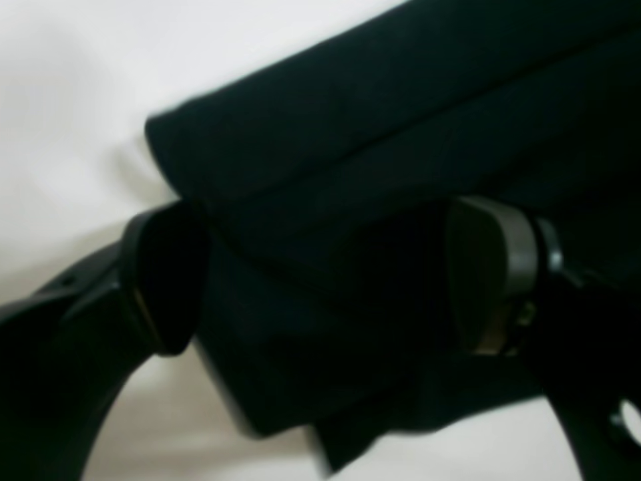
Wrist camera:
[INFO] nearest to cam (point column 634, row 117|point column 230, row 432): Point column 634, row 117.
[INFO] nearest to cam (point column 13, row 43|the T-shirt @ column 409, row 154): The T-shirt @ column 409, row 154.
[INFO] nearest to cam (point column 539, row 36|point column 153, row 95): Point column 539, row 36.
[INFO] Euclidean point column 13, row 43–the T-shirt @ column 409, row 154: 14.7 cm.
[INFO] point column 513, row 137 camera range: 10.9 cm.
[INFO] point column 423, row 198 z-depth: 11.2 cm.
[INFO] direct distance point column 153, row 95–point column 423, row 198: 10.1 cm.
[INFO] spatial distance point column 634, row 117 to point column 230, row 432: 18.4 cm.
